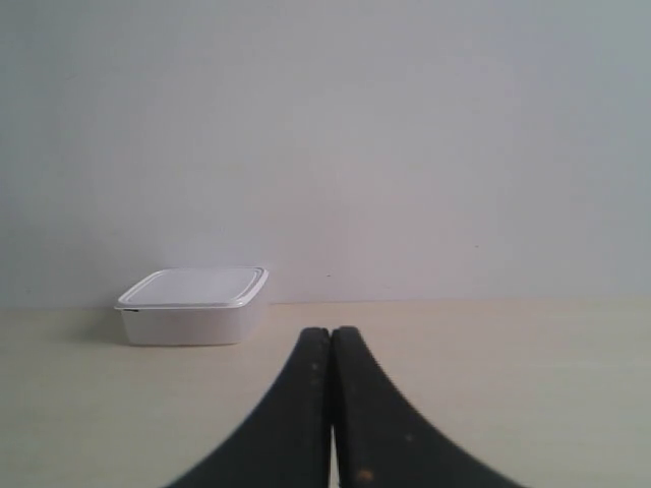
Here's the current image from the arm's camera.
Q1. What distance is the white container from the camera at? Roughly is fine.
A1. The depth is 594 mm.

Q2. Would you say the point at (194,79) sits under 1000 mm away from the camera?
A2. yes

